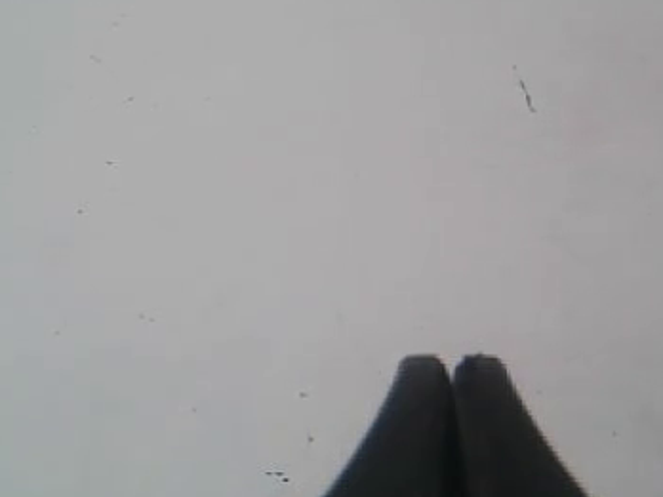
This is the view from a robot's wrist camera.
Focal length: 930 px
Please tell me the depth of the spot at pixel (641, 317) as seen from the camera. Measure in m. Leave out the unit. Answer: 0.333
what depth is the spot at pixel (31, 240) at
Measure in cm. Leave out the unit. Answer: 43.2
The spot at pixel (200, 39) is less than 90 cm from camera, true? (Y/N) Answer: Y.
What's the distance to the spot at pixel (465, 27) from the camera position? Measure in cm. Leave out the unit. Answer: 50.2
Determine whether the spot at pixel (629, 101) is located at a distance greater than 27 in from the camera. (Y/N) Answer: N.
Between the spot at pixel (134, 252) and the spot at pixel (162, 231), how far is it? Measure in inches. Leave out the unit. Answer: 0.6
